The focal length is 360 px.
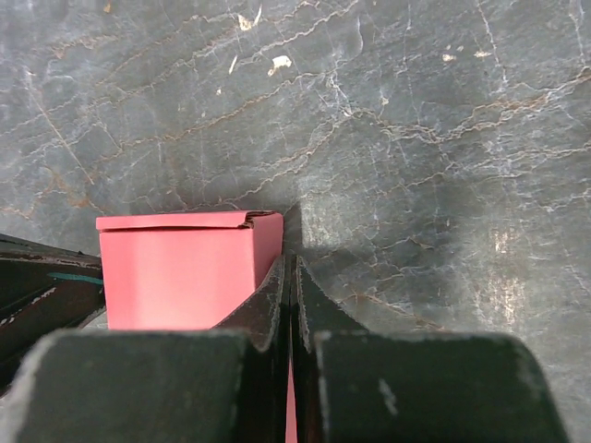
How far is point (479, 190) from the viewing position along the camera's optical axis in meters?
0.126

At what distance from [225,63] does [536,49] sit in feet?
0.391

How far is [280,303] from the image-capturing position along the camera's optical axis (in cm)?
9.7

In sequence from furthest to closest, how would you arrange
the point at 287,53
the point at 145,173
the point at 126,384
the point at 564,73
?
the point at 145,173
the point at 287,53
the point at 564,73
the point at 126,384

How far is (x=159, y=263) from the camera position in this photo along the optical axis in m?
0.148

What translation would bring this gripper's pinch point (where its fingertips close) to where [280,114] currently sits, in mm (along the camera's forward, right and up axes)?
(3, -4, 64)

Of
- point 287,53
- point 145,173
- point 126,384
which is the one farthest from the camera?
point 145,173

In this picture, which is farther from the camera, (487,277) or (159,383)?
(487,277)

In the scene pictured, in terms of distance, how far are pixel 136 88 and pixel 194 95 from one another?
3.6 centimetres

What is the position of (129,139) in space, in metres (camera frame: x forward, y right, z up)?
(0.185, -0.084, 0.042)

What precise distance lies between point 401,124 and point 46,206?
0.205 m

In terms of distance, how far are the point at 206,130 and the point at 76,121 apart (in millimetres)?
87

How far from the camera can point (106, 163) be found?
19.2 cm

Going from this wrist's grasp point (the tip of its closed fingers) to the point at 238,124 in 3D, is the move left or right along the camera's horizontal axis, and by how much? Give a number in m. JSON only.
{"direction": "left", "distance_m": 0.022}

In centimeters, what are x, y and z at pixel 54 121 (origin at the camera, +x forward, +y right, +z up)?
(20.5, -13.8, 5.8)

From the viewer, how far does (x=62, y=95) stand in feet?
0.660

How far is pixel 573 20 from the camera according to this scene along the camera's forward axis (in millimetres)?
113

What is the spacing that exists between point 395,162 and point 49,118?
0.197m

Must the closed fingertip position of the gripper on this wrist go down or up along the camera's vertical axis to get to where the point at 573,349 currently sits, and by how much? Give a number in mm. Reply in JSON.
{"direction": "down", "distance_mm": 24}

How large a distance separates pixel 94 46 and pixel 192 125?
7.8 centimetres

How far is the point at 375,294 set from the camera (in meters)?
0.143

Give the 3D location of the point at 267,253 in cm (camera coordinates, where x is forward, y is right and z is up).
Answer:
(14.3, -1.0, -1.2)

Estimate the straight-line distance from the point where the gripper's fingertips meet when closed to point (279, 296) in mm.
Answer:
48

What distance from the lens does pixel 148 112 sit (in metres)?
0.179

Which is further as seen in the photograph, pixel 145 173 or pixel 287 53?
pixel 145 173

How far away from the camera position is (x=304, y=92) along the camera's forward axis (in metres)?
0.148

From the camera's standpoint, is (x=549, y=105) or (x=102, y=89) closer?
(x=549, y=105)
